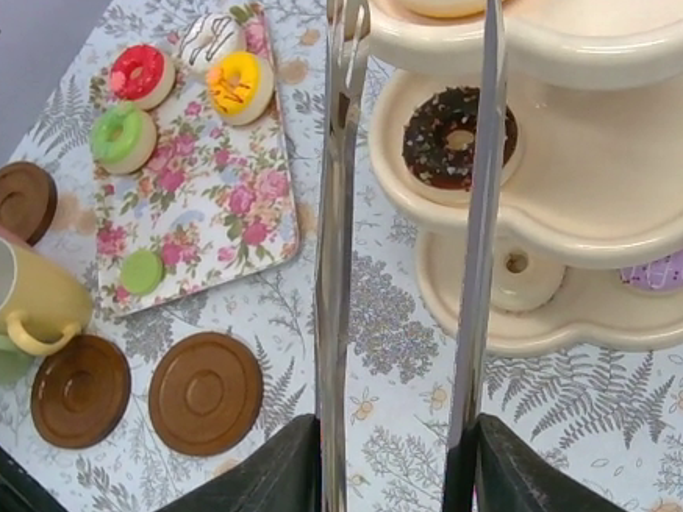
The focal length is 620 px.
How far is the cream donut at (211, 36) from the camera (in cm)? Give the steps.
True span ≈ 6.6 cm
Opposite edges: (180, 60), (236, 23)
Apparent span = sqrt((236 - 180)^2 + (60 - 23)^2) = 67 px
Distance from the camera = focal length * true span / apparent span = 620 * 6.6 / 67 = 61.1 cm
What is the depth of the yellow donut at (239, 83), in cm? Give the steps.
True span ≈ 6.5 cm
Opposite edges: (217, 110), (266, 61)
Apparent span = sqrt((266 - 217)^2 + (110 - 61)^2) = 69 px
Distance from the camera = focal length * true span / apparent span = 620 * 6.5 / 69 = 58.4 cm
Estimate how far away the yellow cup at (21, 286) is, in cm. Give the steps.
True span ≈ 7.5 cm
Opposite edges: (3, 331), (36, 253)
Apparent span = sqrt((36 - 3)^2 + (331 - 253)^2) = 85 px
Distance from the camera = focal length * true span / apparent span = 620 * 7.5 / 85 = 54.7 cm
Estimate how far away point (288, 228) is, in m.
0.555
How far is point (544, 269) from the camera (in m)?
0.446
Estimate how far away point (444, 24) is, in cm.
25.0
